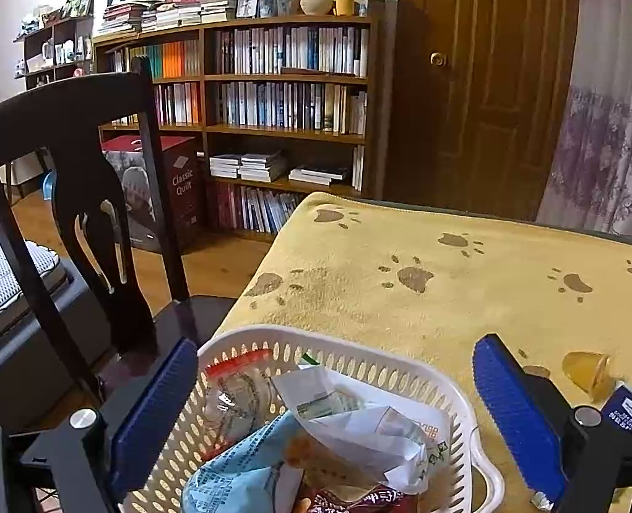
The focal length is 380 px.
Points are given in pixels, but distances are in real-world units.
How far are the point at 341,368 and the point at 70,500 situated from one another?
0.200 metres

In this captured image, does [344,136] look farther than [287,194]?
No

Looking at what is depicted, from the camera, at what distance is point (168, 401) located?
0.088 metres

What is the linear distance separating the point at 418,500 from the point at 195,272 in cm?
167.7

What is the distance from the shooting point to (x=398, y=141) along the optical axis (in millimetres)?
1730

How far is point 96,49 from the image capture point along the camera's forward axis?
5.667 feet

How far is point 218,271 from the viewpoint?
1.746 meters

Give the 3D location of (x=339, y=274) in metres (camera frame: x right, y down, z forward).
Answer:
(0.024, 0.019, 0.398)

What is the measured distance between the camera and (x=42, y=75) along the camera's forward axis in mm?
2089

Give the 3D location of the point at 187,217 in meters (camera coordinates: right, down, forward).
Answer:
(-0.648, -0.190, 1.849)

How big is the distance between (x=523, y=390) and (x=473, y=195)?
5.977ft

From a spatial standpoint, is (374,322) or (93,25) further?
(93,25)

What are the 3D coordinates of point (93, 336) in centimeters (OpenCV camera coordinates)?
(-77.9, 28.7, 115.2)

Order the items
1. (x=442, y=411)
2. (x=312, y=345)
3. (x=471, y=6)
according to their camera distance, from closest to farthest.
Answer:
(x=442, y=411)
(x=312, y=345)
(x=471, y=6)

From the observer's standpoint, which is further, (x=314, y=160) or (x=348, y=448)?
(x=314, y=160)

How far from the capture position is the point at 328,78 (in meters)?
1.480

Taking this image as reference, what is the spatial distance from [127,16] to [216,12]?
589 millimetres

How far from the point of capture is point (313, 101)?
62.88 inches

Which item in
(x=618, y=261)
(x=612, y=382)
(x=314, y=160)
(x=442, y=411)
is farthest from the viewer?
(x=314, y=160)

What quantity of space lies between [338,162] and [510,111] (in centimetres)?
85.5

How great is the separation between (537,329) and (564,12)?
1.657 metres

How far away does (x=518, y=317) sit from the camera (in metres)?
0.355

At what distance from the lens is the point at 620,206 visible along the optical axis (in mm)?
971
